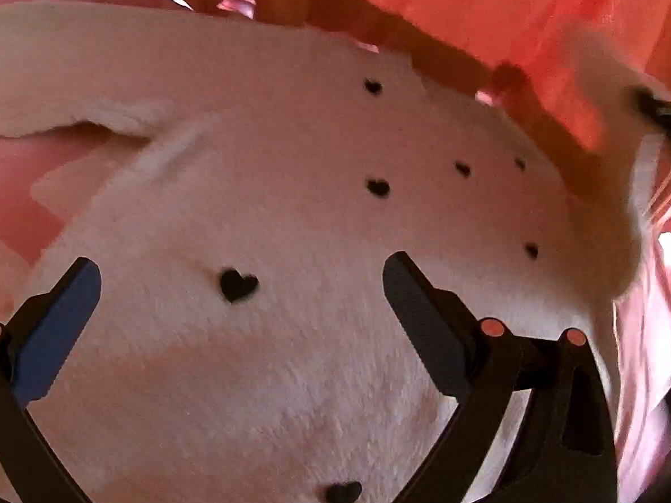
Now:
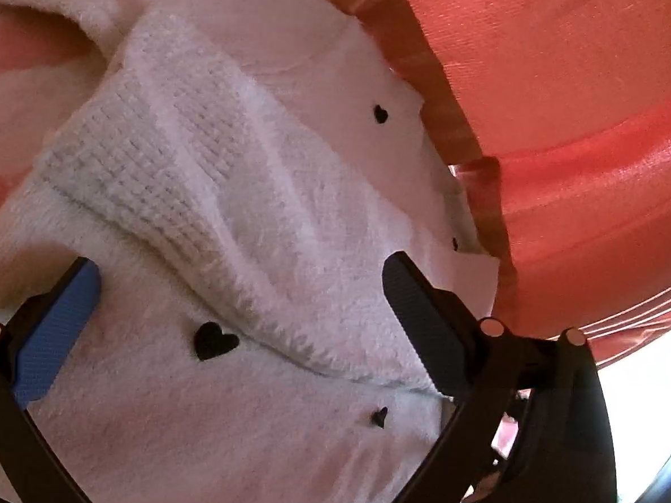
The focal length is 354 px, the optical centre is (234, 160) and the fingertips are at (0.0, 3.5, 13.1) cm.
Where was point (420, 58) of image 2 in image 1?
[382, 23]
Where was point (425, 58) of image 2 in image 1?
[386, 21]
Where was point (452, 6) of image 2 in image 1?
out of view
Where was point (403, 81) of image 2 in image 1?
[384, 50]
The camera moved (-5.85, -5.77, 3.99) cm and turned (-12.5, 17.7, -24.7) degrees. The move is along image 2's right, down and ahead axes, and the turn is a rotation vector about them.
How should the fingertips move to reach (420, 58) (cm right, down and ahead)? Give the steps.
Same point in image 1: (382, 23)
Lens distortion: significant, but it mostly cancels in the depth
Corrected for the turn = (382, 23) rotated by (12.5, -17.7, 24.7) degrees = (333, 1)
Shift in x = 333 - 420 = -87 px
Pixels from centre = 333 - 234 = 99 px
Depth = (focal length × move right - pixels from centre × move ahead) / shift = (354 × (-5.85) - 99 × 3.99) / (-87) = (-2070.9 - 395.01) / (-87) = -2465.91 / (-87) = 28.3 cm
Right of the camera ≈ 17.0 cm
Down from the camera ≈ -9.4 cm
From the fingertips = (right, down, depth) - fingertips = (17.0, -9.4, 28.3) - (0.0, 3.5, 13.1) = (17.0, -12.9, 15.2) cm
Between the fingers? no
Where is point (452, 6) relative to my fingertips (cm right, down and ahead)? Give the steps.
Same point in image 1: out of view, so can't triangulate
Depth ≈ 21.8 cm
Right of the camera ≈ 17.0 cm
Down from the camera ≈ -12.0 cm
From the fingertips = (right, down, depth) - fingertips = (17.0, -12.0, 21.8) - (0.0, 3.5, 13.1) = (17.0, -15.5, 8.7) cm
Between the fingers? no
